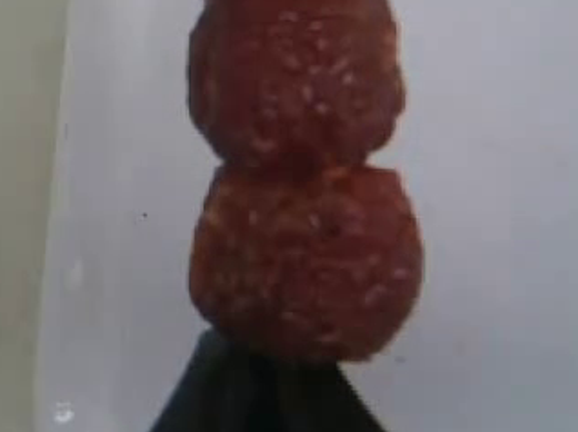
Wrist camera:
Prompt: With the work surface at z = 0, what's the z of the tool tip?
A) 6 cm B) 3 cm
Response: A

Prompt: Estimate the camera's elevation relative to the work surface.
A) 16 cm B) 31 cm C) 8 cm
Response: A

